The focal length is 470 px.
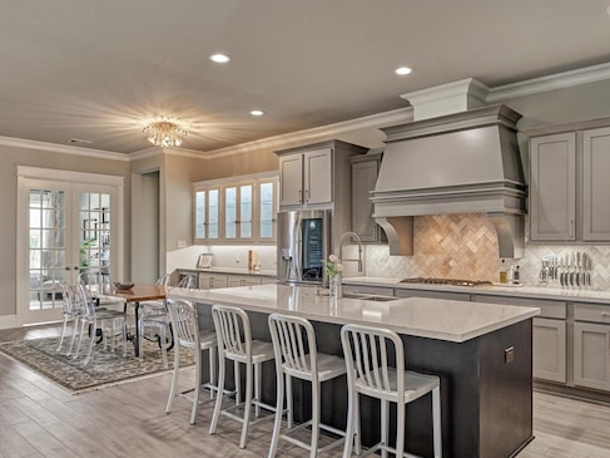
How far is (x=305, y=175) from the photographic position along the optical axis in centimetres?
616

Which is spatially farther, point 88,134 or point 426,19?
point 88,134

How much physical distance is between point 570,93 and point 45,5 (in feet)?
14.4

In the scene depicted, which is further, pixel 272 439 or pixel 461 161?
pixel 461 161

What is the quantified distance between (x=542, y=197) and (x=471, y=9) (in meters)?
1.96

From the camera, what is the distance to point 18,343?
21.5 feet

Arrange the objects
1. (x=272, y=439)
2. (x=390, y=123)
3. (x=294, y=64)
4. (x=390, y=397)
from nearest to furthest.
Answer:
1. (x=390, y=397)
2. (x=272, y=439)
3. (x=294, y=64)
4. (x=390, y=123)

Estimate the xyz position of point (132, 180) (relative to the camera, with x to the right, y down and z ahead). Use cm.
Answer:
(-312, -88, 893)

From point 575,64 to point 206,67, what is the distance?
132 inches

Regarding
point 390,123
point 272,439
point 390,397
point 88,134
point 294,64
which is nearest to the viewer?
point 390,397

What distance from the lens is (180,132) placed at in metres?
6.47

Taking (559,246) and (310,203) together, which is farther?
(310,203)

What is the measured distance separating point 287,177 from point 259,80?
179 centimetres

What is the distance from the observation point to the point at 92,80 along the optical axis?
490 cm

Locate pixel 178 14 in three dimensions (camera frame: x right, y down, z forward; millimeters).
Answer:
(-882, -1506, 3468)

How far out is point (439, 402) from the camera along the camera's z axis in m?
2.54

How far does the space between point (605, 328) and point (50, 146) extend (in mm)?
8168

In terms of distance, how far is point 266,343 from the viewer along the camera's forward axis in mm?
3630

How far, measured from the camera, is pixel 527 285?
4.58m

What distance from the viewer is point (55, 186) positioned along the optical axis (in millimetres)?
8209

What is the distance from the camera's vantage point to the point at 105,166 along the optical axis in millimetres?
8746

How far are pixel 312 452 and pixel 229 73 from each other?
11.3 ft

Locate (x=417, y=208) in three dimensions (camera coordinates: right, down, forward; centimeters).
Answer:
(119, -21, 491)
